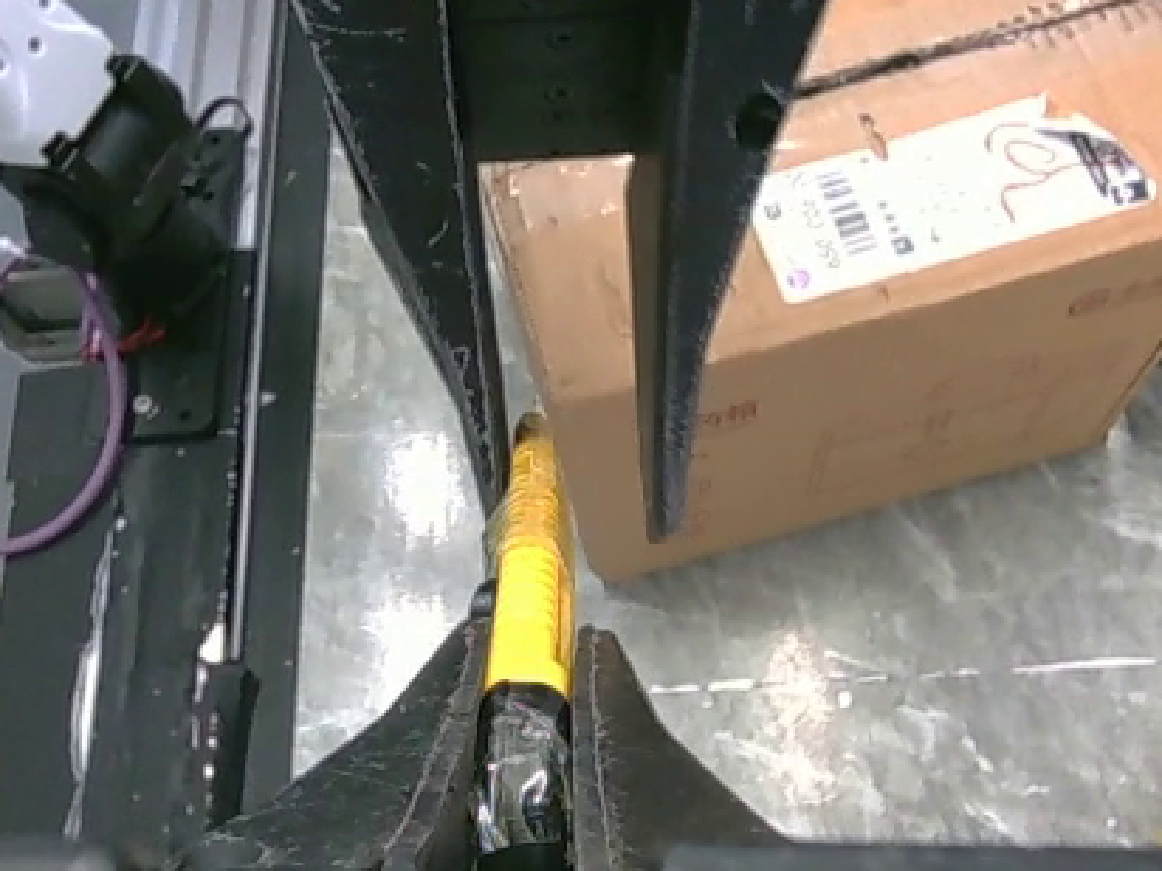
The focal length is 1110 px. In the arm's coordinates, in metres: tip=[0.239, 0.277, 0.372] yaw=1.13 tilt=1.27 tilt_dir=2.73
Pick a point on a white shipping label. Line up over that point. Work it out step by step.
White shipping label: pixel (988, 181)
Going straight down, the gripper lands at: (533, 652)
Offset right in the image ≈ 0.130 m
Offset up in the image ≈ 0.207 m
Image right, in the arm's axes = (cos(yaw), sin(yaw)) = (cos(1.13), sin(1.13)) = (0.427, 0.904)
Image up, in the arm's axes = (-sin(yaw), cos(yaw)) = (-0.904, 0.427)
Move = offset right × image right + offset up × image up = 0.130 × (0.427, 0.904) + 0.207 × (-0.904, 0.427) = (-0.132, 0.206) m
Target = tip + move = (0.239, 0.277) + (-0.132, 0.206) = (0.107, 0.483) m
Distance to move = √((-0.132)² + 0.206²) = 0.245 m
Lined up before the move (within 0.02 m)? 0.245 ≥ 0.02, so no
